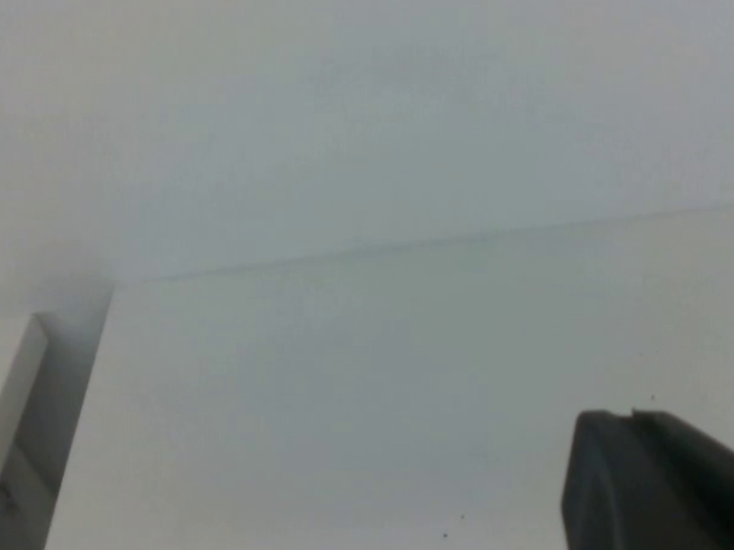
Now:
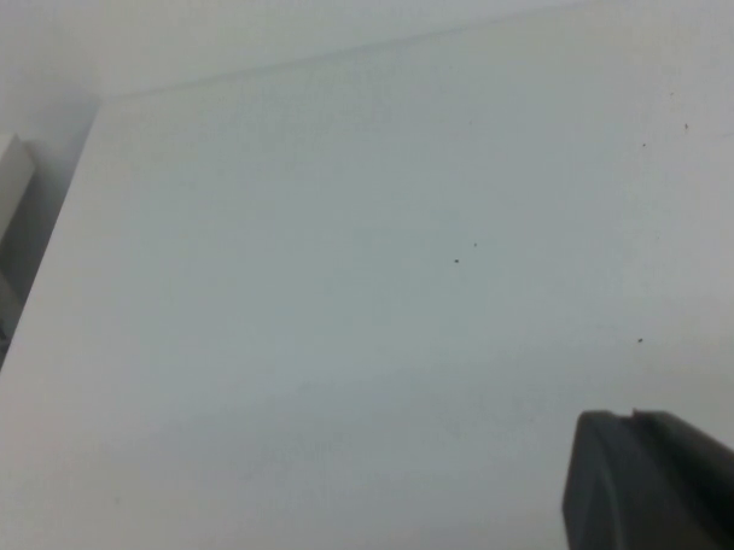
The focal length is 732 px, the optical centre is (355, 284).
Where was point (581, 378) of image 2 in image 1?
out of view
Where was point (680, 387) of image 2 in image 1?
out of view
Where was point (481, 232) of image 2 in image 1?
[491, 523]
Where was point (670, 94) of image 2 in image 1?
[661, 370]
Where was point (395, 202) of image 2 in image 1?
[411, 470]
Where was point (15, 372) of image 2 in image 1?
out of view
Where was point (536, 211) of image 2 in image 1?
[541, 504]
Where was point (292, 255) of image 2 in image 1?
[318, 526]
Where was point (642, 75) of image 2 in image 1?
[636, 340]
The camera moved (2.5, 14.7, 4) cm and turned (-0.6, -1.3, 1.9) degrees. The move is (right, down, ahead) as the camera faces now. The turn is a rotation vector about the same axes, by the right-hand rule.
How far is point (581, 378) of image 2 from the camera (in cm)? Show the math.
Match in image 1: out of view, so can't triangulate
Depth by eye ≈ 27.8 cm
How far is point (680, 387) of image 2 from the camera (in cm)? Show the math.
Match in image 1: out of view, so can't triangulate
Depth by eye ≈ 26.5 cm
